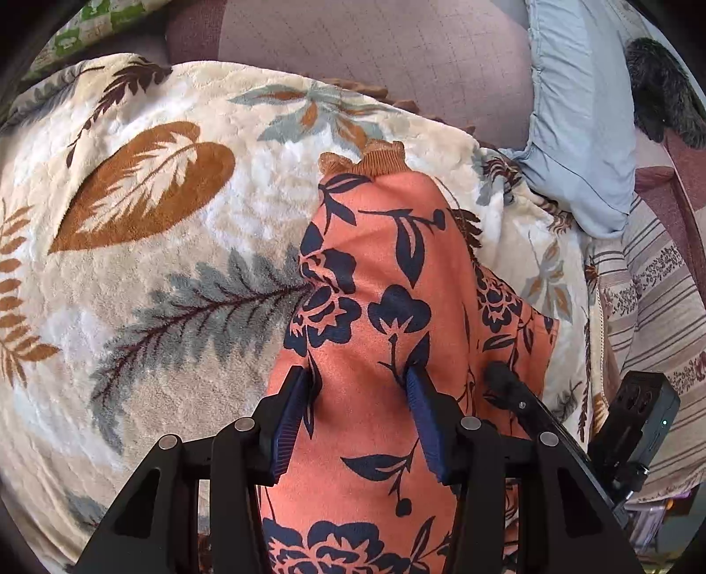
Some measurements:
Out of point (x=428, y=130) and point (x=412, y=438), which one is the farther away?
A) point (x=428, y=130) B) point (x=412, y=438)
A
What is the depth value of point (x=132, y=405)?
A) 31 mm B) 60 mm C) 116 mm
C
From this vantage point, how far off is point (x=147, y=187)?
A) 43 mm B) 98 mm C) 65 mm D) 149 mm
D
How far is point (x=175, y=396) from where the picture was taken?
A) 30 mm B) 63 mm C) 131 mm
C
Length of the straight line joining point (x=411, y=442) and point (x=147, y=187)?
A) 118 mm B) 242 mm
B
Give me the depth of point (x=370, y=251).
A) 1087 mm B) 529 mm C) 257 mm D) 125 mm
D
Camera distance of point (x=411, y=442)?
A) 111 mm B) 52 mm
A
